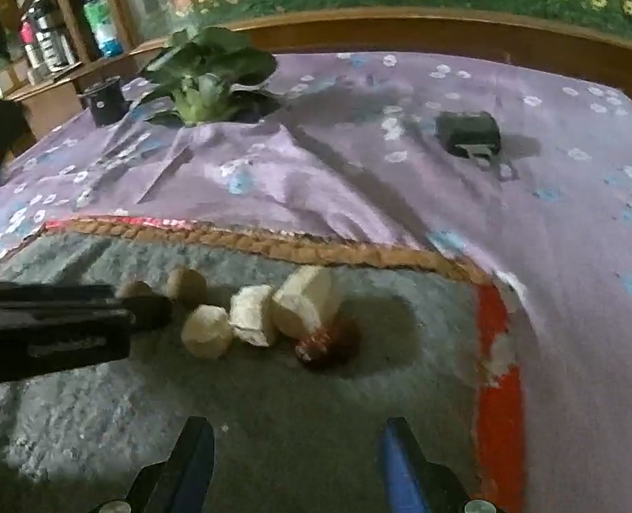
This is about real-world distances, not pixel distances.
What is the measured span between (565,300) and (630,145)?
0.254m

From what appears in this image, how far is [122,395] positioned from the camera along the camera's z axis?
195 mm

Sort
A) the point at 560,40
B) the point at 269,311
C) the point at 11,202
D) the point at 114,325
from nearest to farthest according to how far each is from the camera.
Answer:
the point at 114,325 < the point at 269,311 < the point at 11,202 < the point at 560,40

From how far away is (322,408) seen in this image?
17.7 cm

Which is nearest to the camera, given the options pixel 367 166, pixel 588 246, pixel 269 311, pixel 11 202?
pixel 269 311

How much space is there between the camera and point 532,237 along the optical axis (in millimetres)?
252

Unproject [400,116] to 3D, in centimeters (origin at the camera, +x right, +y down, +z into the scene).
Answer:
(8.5, -14.2, 40.9)

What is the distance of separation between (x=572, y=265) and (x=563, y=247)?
0.056 ft

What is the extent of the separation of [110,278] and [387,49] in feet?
3.862

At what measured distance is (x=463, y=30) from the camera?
41.97 inches

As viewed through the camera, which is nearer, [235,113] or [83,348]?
[83,348]

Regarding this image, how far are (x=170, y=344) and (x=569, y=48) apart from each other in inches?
51.26

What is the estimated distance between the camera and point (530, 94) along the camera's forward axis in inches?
17.24

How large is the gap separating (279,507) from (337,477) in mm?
26

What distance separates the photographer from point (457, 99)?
44.1cm

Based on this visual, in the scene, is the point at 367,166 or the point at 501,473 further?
the point at 367,166

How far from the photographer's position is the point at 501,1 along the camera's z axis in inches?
39.82

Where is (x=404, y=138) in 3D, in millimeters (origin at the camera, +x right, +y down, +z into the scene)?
(79, -108, 370)

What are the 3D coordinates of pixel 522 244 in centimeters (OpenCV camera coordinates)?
(12.9, -1.1, 24.8)

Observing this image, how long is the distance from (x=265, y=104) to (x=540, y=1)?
1.063m

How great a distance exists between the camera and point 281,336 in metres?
0.211

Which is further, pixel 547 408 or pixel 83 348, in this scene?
pixel 547 408

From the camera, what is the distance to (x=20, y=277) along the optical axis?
0.294 metres
